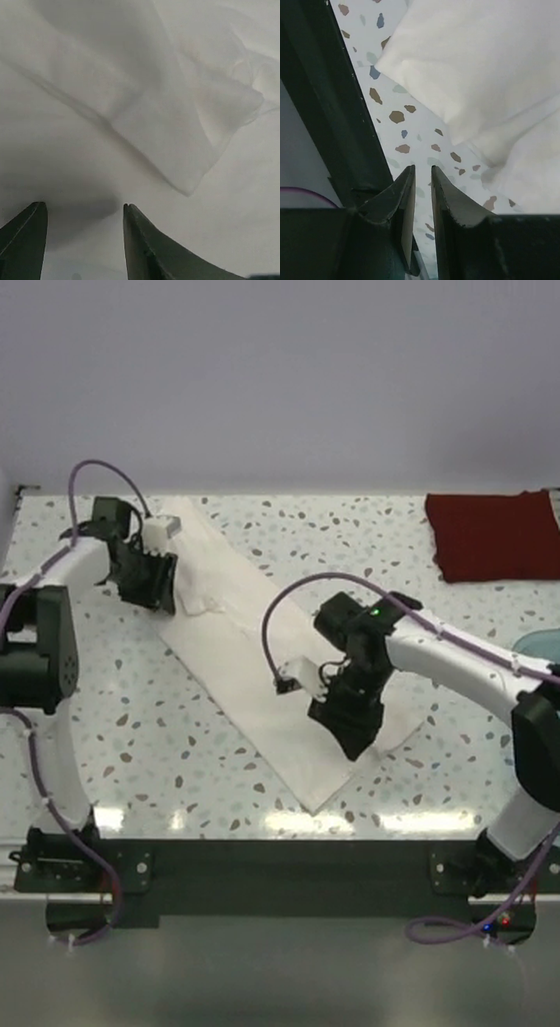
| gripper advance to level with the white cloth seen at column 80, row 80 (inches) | 1.7 |
